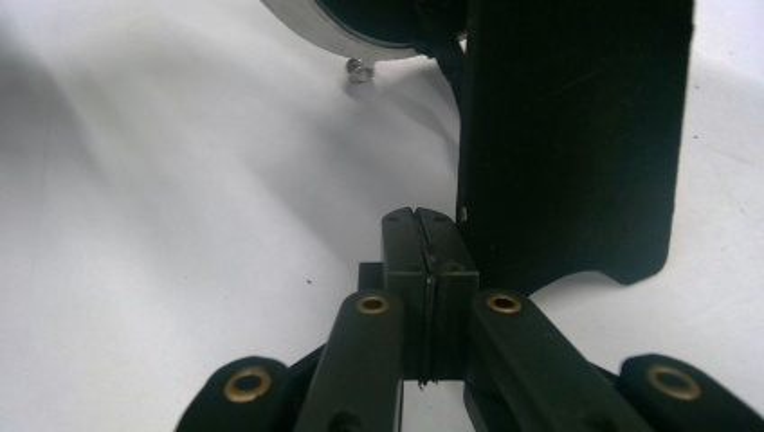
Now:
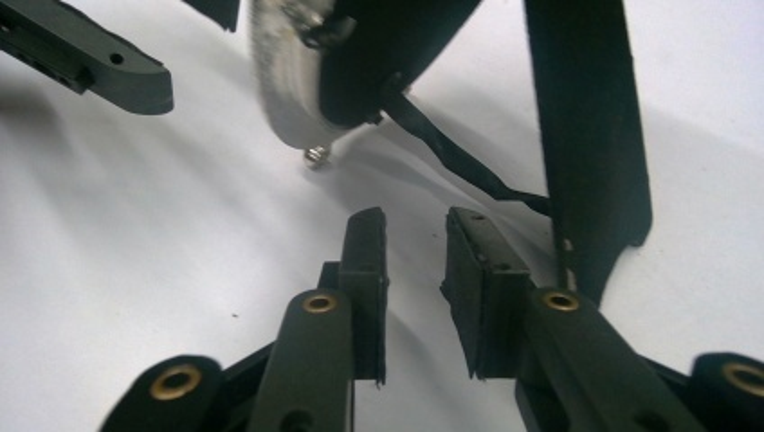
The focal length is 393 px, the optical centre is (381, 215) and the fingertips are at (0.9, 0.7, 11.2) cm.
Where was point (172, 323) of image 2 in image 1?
[244, 289]
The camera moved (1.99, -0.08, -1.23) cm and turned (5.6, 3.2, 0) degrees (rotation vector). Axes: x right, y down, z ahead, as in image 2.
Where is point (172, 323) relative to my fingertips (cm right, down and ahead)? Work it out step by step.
Same point in image 1: (244, 289)
Lens distortion: small
Without the rotation = (244, 289) rotated by (-5.6, -3.2, 0) degrees = (215, 332)
Shift in x = 215 - 172 = 43 px
Pixels from centre = 215 - 381 = -166 px
Depth = (focal length * move right - pixels from centre * move ahead) / shift = (393 * 1.99 - (-166) * (-1.23)) / 43 = (782.07 - 204.18) / 43 = 577.89 / 43 = 13.4 cm
Right of the camera = (x - centre x) * depth / focal length = (172 - 381) * 13.4 / 393 = -7.1 cm
Down from the camera = (y - centre y) * depth / focal length = (323 - 215) * 13.4 / 393 = 3.7 cm
From the fingertips = (right, down, depth) - fingertips = (-7.1, 3.7, 13.4) - (0.9, 0.7, 11.2) = (-8.0, 3.0, 2.2) cm
Between the fingers? no
